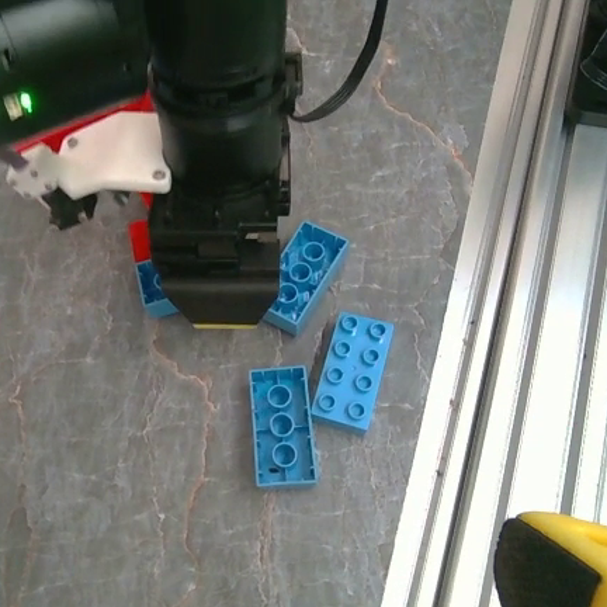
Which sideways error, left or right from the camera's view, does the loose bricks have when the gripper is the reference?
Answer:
Right.
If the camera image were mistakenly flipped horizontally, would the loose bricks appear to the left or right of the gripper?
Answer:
Left.
